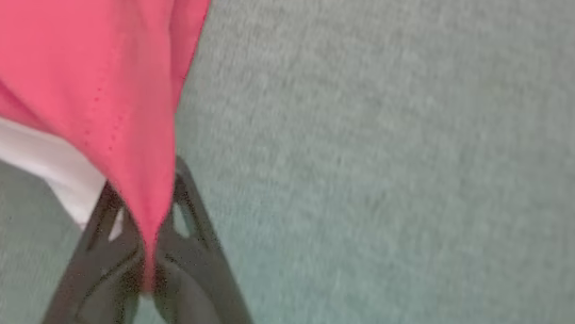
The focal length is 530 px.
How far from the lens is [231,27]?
18.3 cm

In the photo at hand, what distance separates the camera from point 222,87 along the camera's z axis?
17.3cm

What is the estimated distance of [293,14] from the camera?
0.615 feet

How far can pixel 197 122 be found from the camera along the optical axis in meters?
0.168

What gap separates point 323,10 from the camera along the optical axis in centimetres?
18.9

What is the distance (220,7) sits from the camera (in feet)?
0.605
